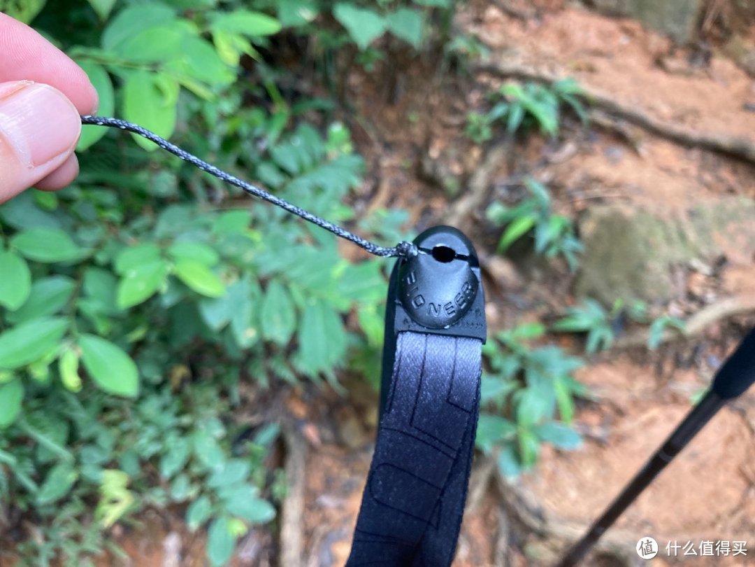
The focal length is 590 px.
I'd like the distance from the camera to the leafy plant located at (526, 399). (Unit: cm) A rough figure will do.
63
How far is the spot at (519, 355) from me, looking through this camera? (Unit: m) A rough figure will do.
0.69
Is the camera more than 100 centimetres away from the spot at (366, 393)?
No.
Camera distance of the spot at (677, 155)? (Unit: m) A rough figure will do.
0.91
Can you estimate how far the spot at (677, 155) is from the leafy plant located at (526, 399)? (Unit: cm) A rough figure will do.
52
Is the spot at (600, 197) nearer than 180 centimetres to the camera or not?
Yes.
